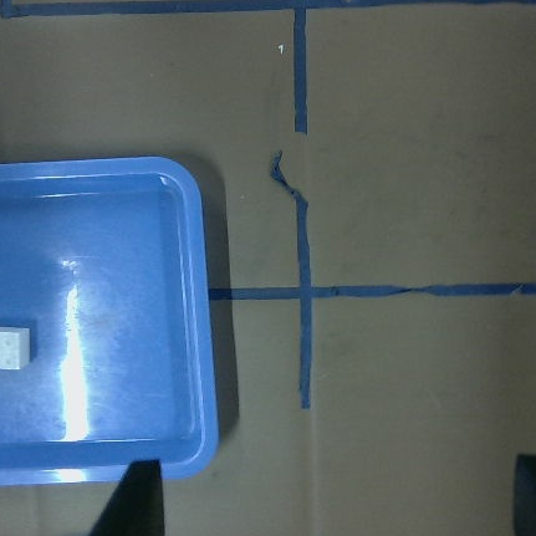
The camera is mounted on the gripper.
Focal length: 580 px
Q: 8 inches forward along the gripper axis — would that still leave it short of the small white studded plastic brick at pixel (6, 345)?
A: yep
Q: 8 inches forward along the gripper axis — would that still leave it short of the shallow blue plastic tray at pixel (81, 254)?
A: yep
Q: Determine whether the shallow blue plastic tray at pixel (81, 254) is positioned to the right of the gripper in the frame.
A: nope
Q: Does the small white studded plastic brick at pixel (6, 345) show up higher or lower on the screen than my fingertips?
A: higher
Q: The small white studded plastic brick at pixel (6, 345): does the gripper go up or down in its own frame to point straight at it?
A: down
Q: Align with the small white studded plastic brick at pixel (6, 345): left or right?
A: left
